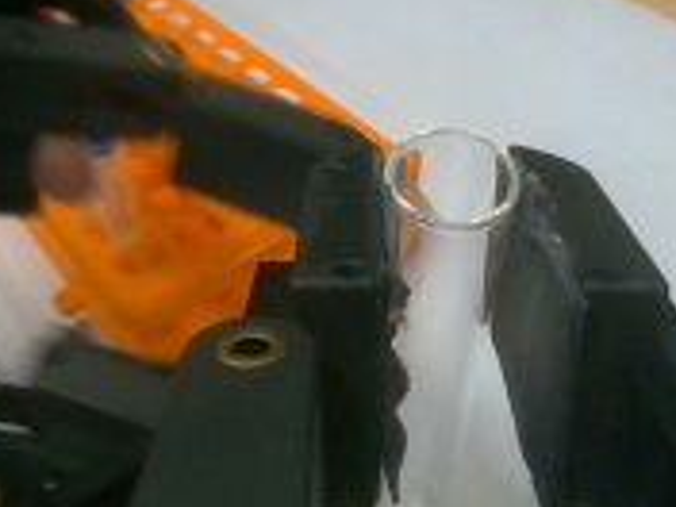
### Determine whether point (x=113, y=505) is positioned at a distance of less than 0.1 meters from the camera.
yes

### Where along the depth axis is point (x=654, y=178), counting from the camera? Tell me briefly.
Roughly 0.369 meters.

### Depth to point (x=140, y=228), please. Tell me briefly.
Depth: 0.297 meters.

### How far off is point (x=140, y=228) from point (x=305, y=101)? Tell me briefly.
approx 0.094 meters

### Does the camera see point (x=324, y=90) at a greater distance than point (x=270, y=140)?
yes

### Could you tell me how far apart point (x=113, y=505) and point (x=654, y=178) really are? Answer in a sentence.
I get 0.345 meters.

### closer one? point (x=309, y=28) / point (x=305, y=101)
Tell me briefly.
Point (x=305, y=101), by the look of it.

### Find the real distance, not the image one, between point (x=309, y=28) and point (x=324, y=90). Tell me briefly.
0.064 meters or so.

